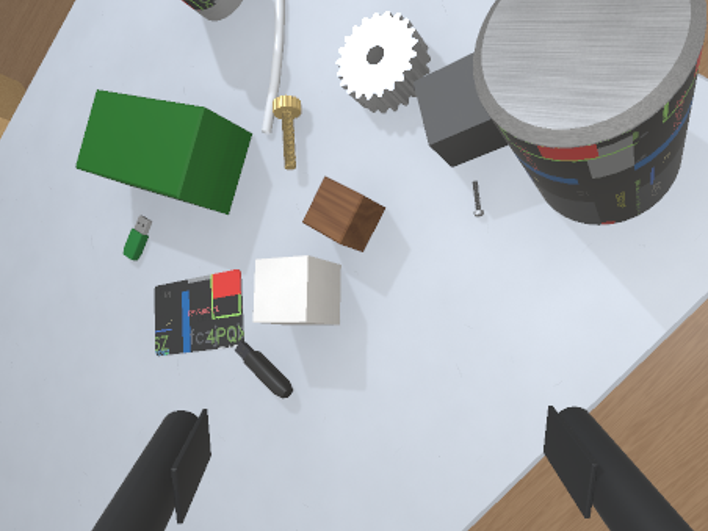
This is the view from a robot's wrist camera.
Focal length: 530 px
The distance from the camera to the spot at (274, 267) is 31.1 cm.
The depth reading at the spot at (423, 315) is 30.2 cm.
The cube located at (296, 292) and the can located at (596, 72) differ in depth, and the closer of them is the can.
